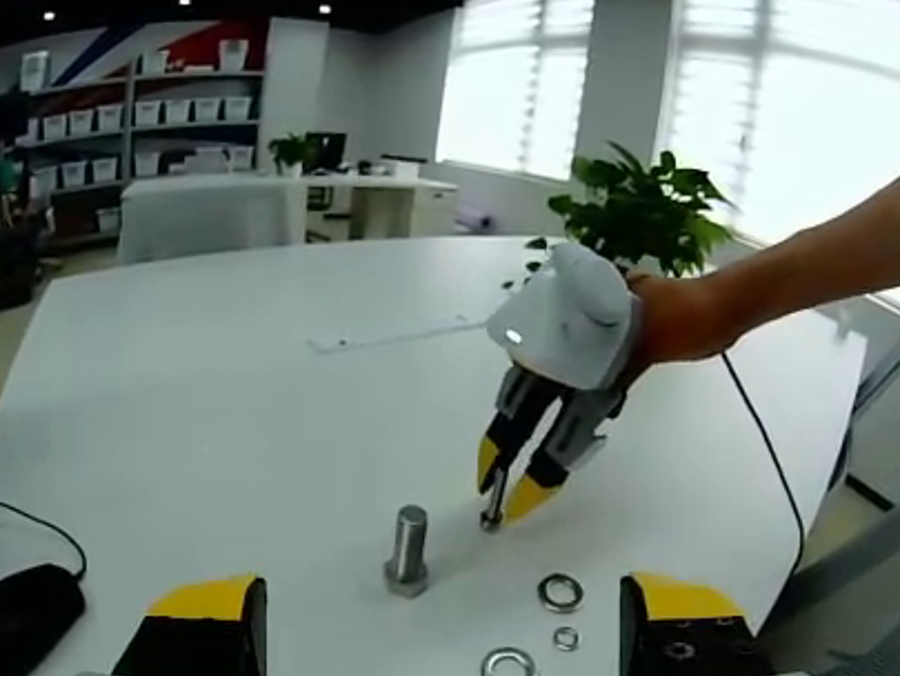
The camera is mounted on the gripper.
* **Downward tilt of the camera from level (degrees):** 23
